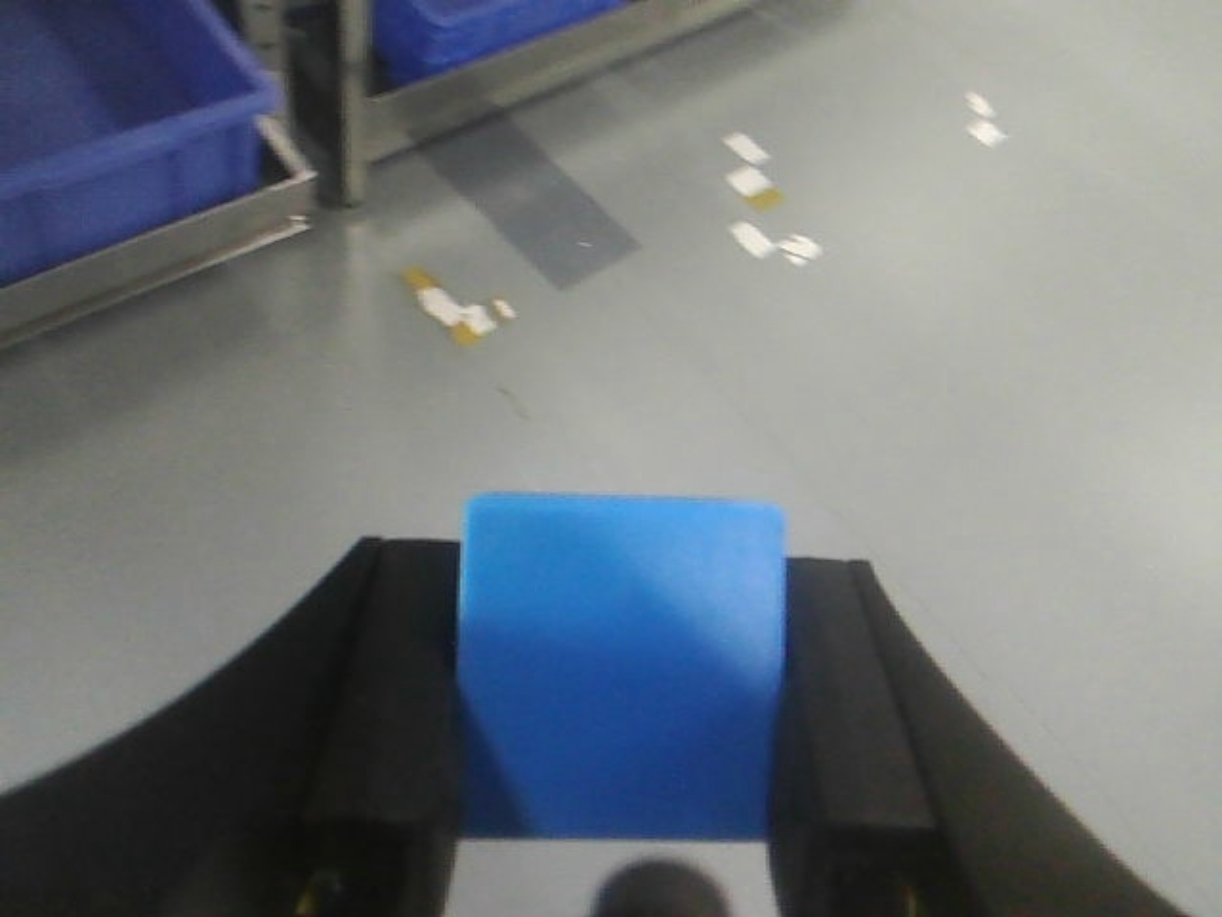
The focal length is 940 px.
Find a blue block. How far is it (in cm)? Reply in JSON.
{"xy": [627, 660], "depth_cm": 9.9}
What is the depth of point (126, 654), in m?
1.01
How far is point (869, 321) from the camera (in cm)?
142.6
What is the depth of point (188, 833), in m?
0.06
